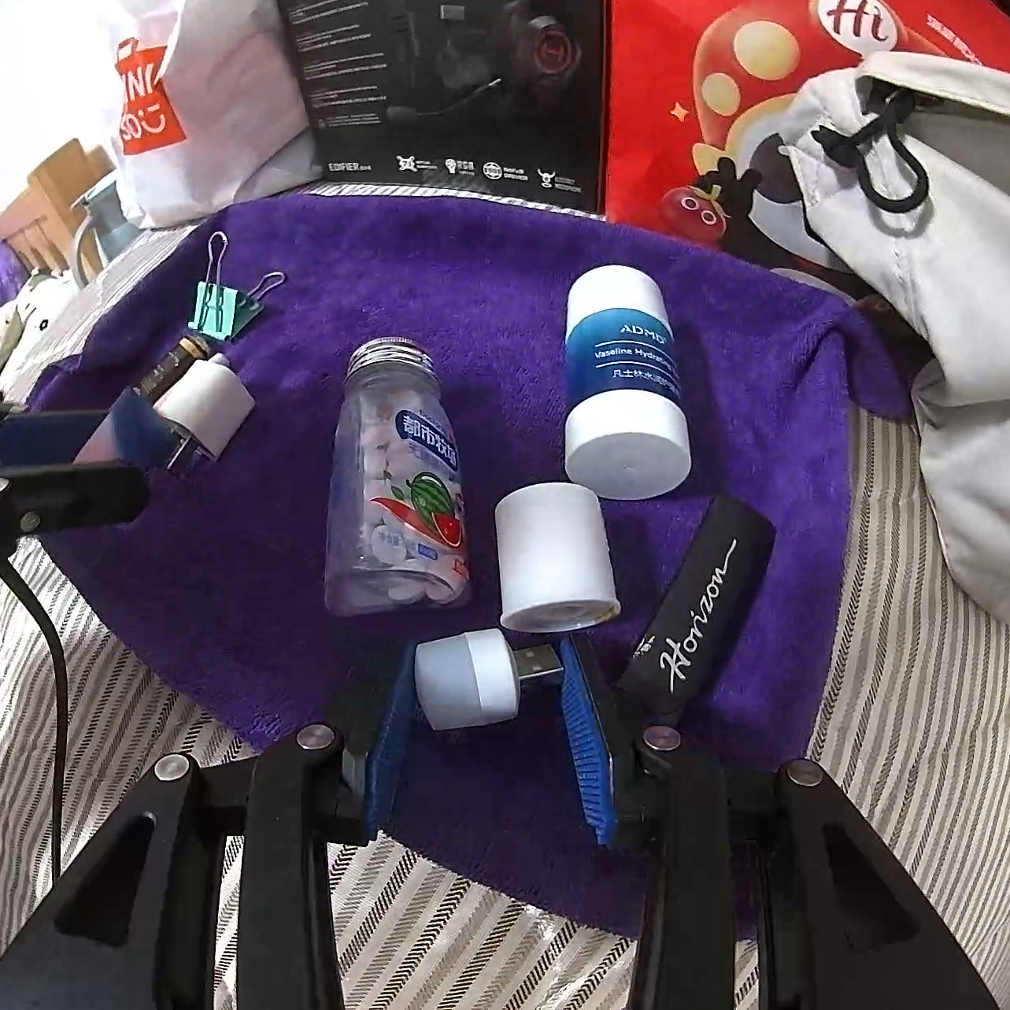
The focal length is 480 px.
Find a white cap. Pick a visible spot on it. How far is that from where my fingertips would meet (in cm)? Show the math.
Where the fingertips would meet: at (493, 655), depth ~ 12.9 cm
White cap: at (553, 557), depth ~ 11.0 cm
Ahead = object depth - fingertip depth = 11.0 - 12.9 = -1.9 cm
Right of the fingertips ~ 1.3 cm
Down from the fingertips ~ -2.8 cm
Distance = sqrt(ahead**2 + right**2 + down**2) = sqrt((-1.9)**2 + 1.3**2 + (-2.8)**2) = 3.6 cm
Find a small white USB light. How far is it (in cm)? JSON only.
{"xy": [468, 679], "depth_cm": 10.5}
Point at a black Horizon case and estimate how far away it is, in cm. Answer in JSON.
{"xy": [704, 600], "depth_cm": 11.7}
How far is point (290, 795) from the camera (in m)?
0.06
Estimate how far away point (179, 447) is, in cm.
15.4
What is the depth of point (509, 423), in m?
0.16
